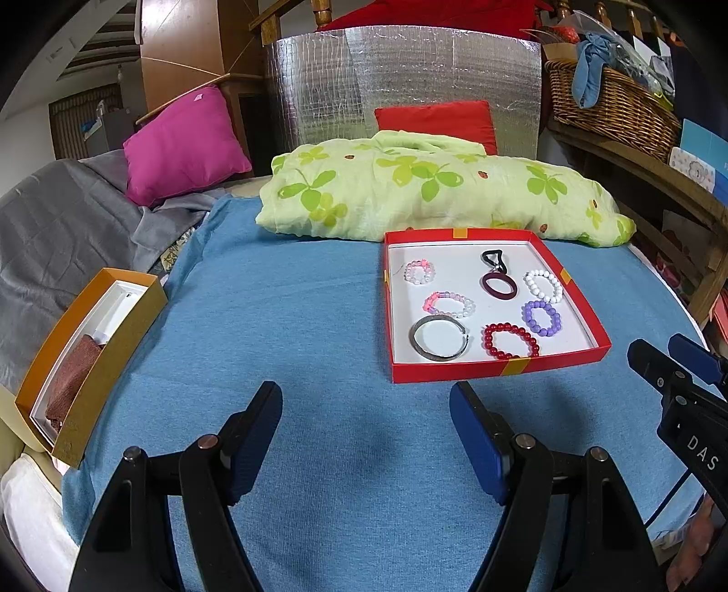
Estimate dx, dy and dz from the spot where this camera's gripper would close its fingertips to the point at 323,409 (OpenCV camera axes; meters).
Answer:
(-0.039, 0.059, 0.127)

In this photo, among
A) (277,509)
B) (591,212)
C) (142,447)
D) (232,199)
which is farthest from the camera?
(232,199)

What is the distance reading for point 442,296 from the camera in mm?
350

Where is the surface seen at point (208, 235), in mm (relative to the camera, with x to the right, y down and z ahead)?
(-350, -175, 545)

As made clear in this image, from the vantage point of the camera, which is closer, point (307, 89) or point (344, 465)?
point (344, 465)

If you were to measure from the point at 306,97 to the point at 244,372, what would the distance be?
1002mm

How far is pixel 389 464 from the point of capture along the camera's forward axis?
0.21m

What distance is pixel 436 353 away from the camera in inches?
11.44

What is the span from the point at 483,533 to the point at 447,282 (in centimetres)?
30.9

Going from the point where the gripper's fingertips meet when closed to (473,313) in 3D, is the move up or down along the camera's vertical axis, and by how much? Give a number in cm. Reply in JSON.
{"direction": "up", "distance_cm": 3.4}

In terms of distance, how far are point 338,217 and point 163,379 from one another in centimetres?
37.3

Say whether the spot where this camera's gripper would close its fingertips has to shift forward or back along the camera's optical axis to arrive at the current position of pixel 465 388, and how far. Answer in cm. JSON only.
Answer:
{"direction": "back", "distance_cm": 2.3}

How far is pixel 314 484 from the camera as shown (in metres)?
0.21

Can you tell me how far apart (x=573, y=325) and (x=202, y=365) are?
1.590 feet

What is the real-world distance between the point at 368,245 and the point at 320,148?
0.27 metres

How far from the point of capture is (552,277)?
1.156ft

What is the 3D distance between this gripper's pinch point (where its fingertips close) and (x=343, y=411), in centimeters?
13.9

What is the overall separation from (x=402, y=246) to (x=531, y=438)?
0.41 meters

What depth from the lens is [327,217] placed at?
1.494 feet

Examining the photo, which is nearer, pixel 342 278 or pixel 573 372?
pixel 573 372

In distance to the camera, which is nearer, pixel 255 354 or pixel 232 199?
pixel 255 354

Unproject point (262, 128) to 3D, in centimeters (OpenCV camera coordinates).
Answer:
(-38.1, -69.5, 83.8)

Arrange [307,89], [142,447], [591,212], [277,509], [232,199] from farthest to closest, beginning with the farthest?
[307,89] > [232,199] > [591,212] > [142,447] > [277,509]

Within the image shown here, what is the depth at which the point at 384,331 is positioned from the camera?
326 mm

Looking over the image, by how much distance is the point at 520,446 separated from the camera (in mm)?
69

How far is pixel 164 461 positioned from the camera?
0.06 m

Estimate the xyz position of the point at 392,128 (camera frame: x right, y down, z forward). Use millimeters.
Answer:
(100, -646, 823)
